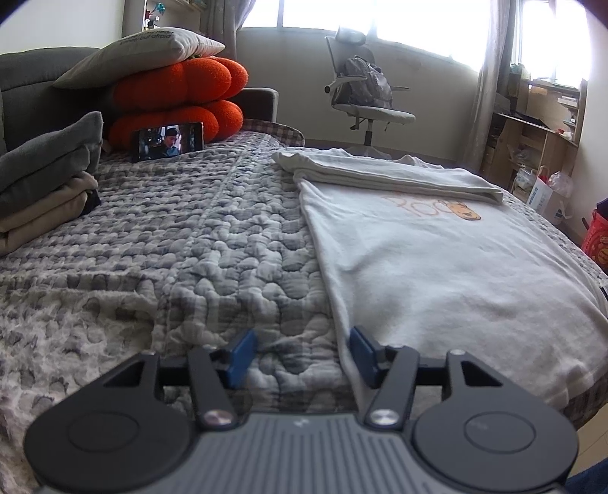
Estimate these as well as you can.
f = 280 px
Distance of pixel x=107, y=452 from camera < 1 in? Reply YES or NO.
NO
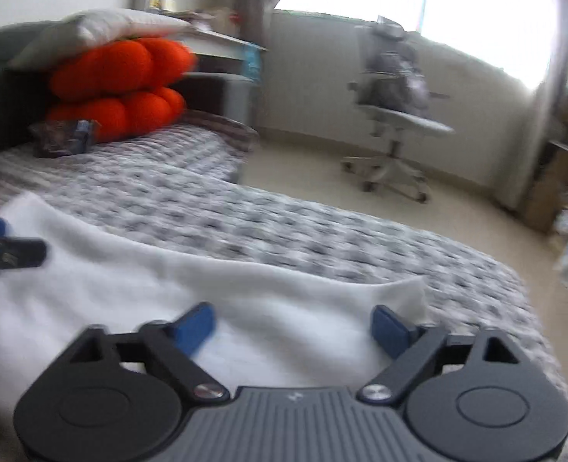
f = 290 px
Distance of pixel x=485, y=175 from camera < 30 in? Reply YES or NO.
NO
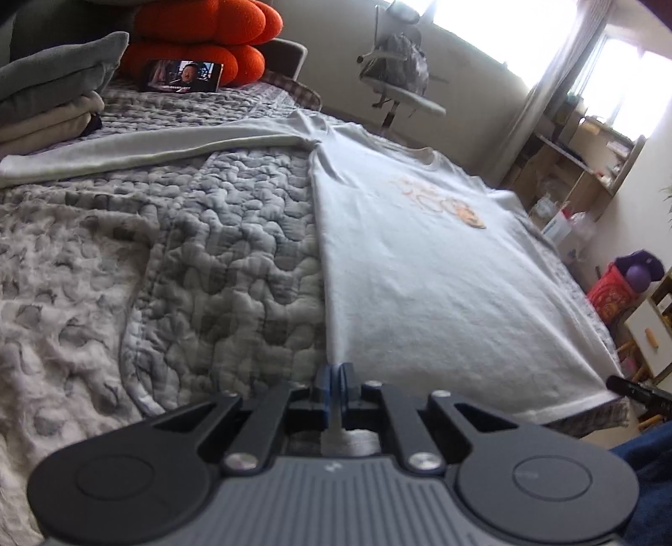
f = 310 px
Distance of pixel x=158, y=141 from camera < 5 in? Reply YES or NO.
NO
